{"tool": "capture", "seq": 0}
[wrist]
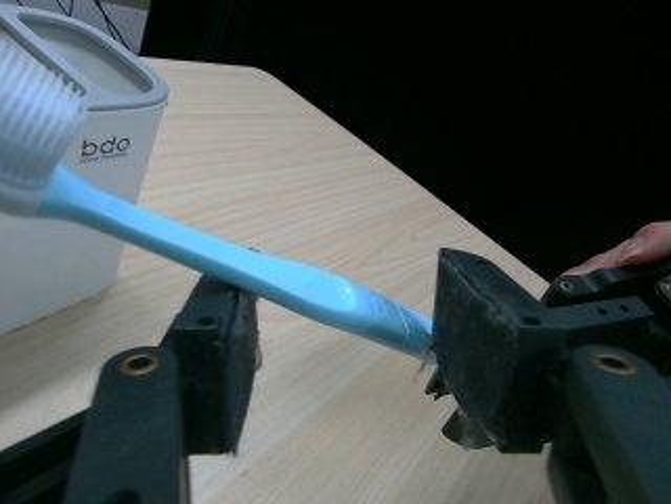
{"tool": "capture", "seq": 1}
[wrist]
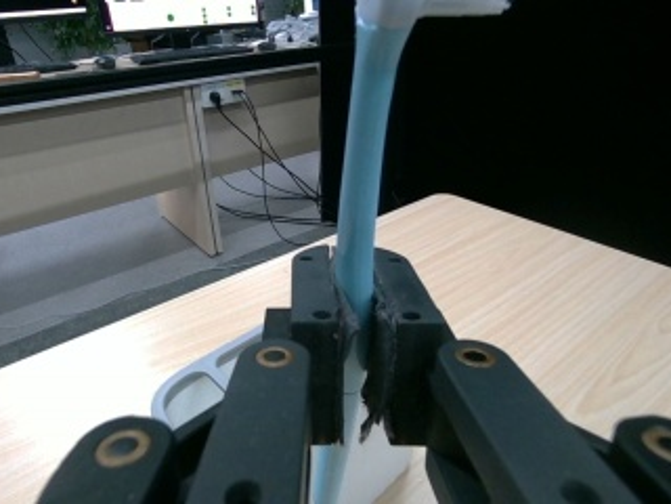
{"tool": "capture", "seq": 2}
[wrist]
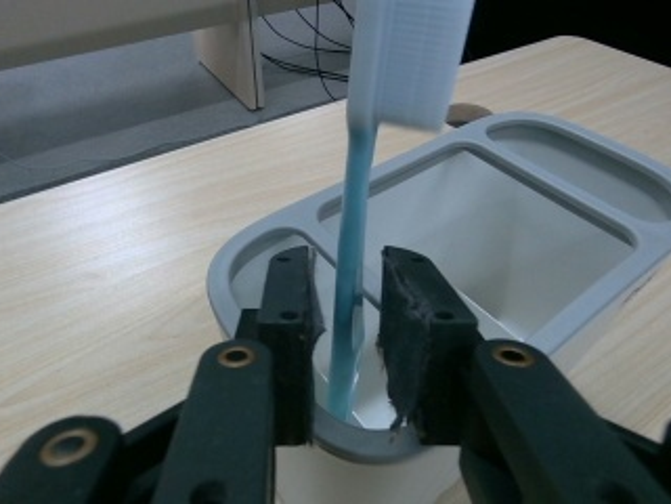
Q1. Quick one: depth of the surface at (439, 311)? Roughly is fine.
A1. 76 millimeters.

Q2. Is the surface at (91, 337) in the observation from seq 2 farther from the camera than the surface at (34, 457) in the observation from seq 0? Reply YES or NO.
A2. YES.

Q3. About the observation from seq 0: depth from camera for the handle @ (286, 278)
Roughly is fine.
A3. 86 millimeters.

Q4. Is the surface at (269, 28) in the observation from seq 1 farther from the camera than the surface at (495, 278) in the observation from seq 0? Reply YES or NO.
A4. YES.

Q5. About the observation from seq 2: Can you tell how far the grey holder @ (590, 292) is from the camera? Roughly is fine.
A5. 117 millimeters.

